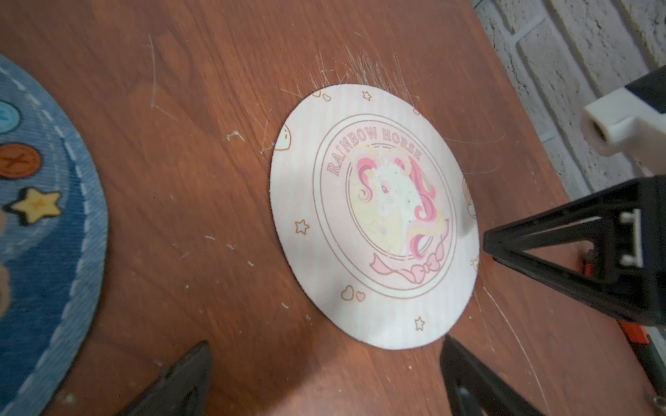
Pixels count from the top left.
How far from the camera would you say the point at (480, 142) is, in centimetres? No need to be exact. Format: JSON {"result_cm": 25}
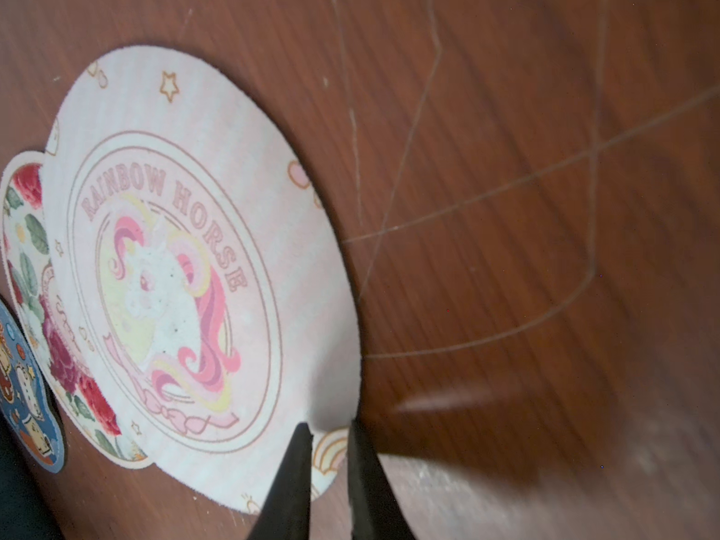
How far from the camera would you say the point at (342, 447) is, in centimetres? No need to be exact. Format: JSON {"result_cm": 10}
